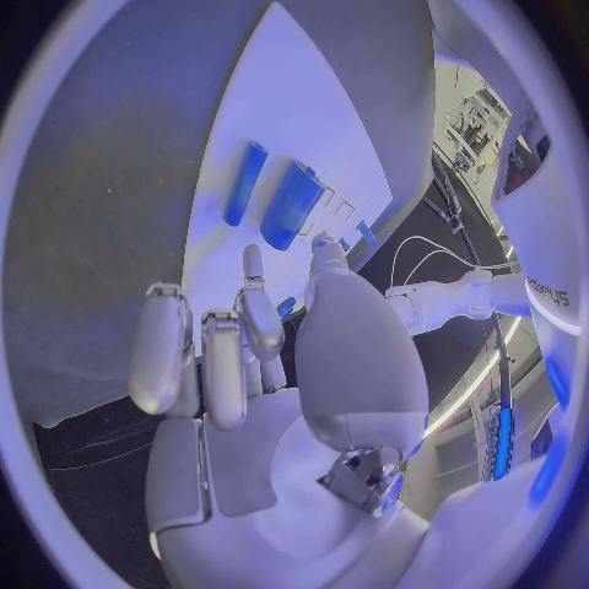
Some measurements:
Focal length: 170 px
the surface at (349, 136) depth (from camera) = 12.9 cm.
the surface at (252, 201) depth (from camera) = 13.0 cm.
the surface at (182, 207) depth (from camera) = 9.7 cm.
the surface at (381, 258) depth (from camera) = 69.5 cm.
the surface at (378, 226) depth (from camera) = 41.0 cm.
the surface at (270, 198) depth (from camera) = 13.9 cm.
